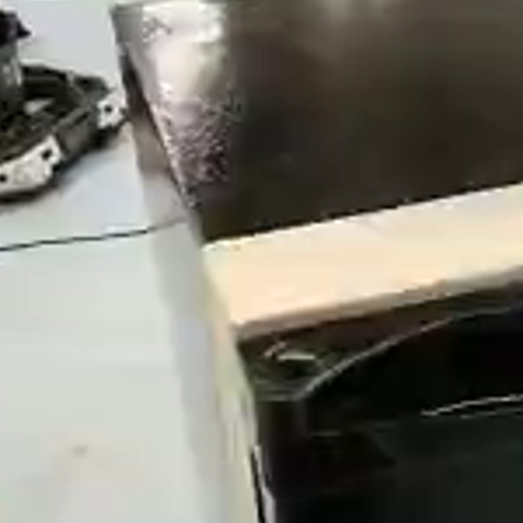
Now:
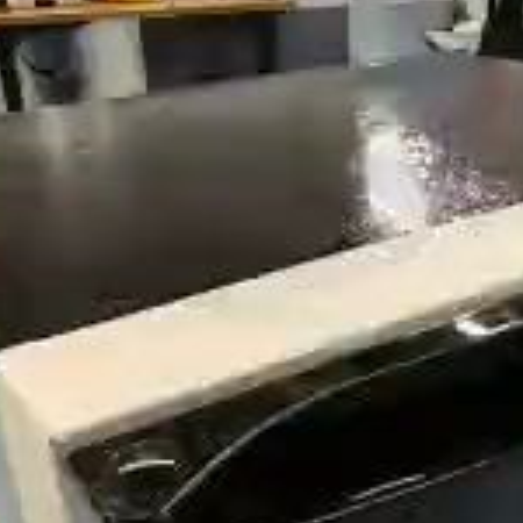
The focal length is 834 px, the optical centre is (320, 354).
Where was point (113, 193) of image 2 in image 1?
[333, 96]
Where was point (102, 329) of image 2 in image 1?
[290, 237]
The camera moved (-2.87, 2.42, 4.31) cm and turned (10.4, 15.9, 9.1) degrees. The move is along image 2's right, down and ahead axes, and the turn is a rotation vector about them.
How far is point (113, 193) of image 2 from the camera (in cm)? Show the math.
Same point in image 1: (333, 96)
Lens distortion: small
Without the rotation = (333, 96) rotated by (-10.4, -15.9, -9.1) degrees = (71, 268)
Shift in y = 268 − 193 = 75 px
Pixels from centre = 268 − 354 = -86 px
Depth = (focal length × move down − pixels from centre × move ahead) ÷ shift = (834 × 2.42 − (-86) × 4.31) ÷ 75 = (2018.28 − (-370.66)) ÷ 75 = 2388.94 ÷ 75 = 31.9 cm
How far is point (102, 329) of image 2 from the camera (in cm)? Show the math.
Same point in image 1: (290, 237)
Lens distortion: small
Without the rotation = (290, 237) rotated by (-10.4, -15.9, -9.1) degrees = (44, 413)
Shift in y = 413 − 329 = 84 px
Pixels from centre = 413 − 354 = 59 px
Depth = (focal length × move down − pixels from centre × move ahead) ÷ shift = (834 × 2.42 − 59 × 4.31) ÷ 84 = (2018.28 − 254.29) ÷ 84 = 1763.99 ÷ 84 = 21.0 cm
